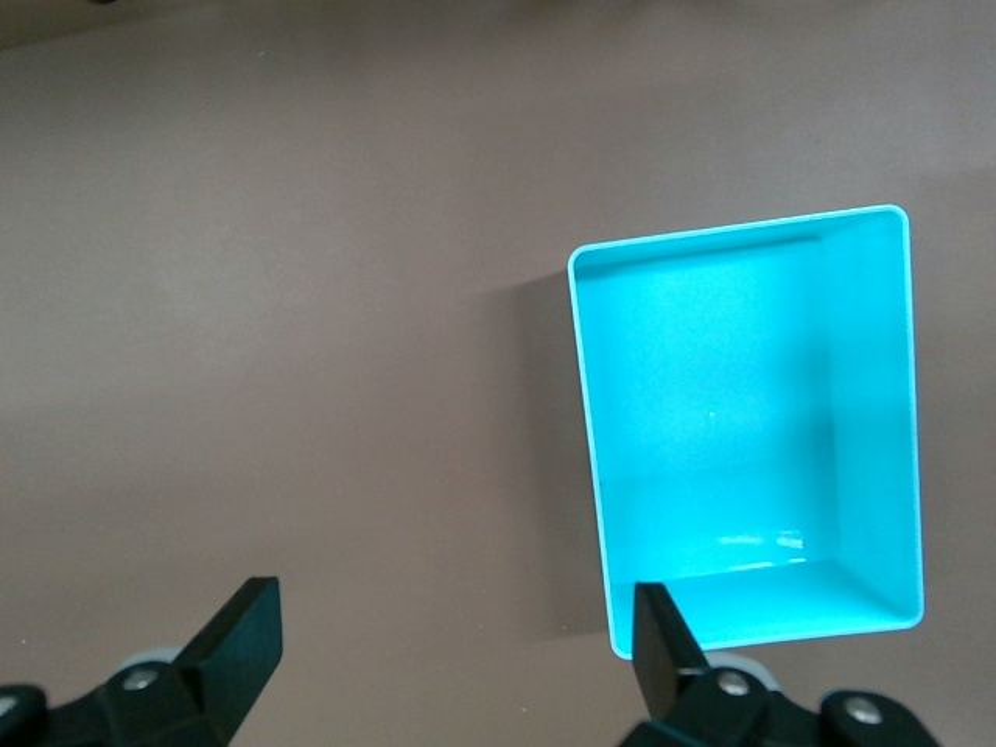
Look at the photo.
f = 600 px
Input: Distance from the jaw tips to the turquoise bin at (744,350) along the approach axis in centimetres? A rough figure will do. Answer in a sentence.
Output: I'd say 38 centimetres.
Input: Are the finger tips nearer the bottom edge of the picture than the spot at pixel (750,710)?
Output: No.
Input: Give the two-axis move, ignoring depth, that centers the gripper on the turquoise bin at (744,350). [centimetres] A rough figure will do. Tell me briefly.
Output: Approximately 23 centimetres to the right and 4 centimetres up.
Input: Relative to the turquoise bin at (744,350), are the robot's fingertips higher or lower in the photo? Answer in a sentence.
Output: In the photo, the robot's fingertips appear lower than the turquoise bin at (744,350).
